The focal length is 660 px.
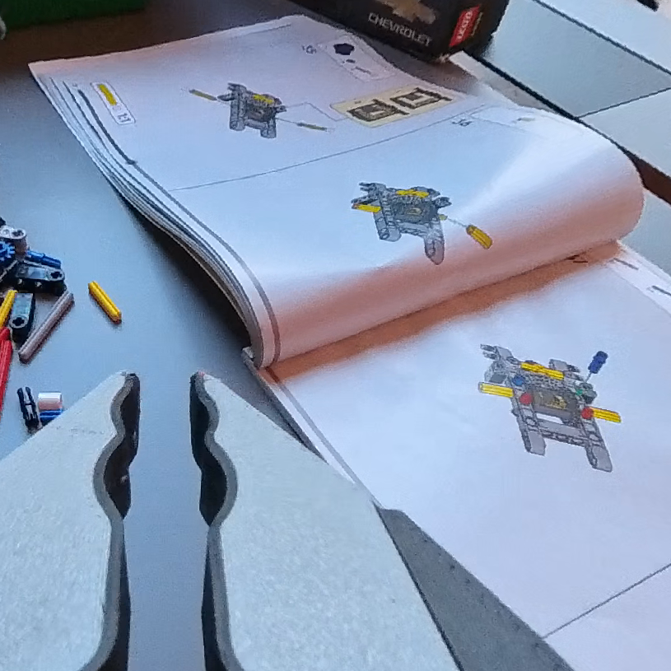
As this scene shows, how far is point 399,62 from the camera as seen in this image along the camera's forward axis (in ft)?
1.521

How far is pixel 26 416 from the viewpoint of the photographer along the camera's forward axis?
0.216m

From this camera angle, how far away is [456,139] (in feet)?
1.180

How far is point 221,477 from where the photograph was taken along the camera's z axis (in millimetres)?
100

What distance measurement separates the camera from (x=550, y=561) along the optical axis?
0.226 metres

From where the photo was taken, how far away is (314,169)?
1.112 feet
